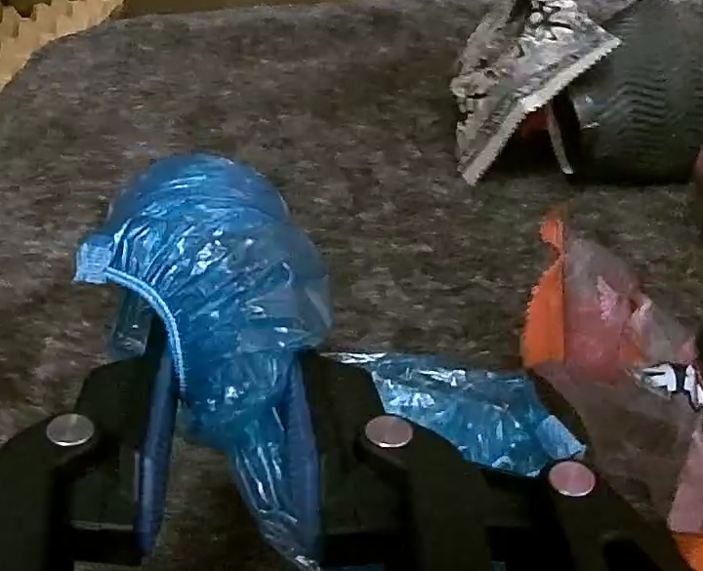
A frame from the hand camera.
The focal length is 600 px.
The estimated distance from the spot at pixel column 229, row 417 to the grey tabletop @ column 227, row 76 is 0.273 m.
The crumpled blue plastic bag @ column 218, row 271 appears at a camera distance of 0.111 m.
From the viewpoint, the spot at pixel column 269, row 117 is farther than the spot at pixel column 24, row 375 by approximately 0.119 m.
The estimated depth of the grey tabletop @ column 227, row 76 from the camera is 0.329 m.
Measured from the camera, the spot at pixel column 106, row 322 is 0.204 m away.
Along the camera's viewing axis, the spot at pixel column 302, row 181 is 0.267 m out.
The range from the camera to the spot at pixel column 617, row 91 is 0.235 m.
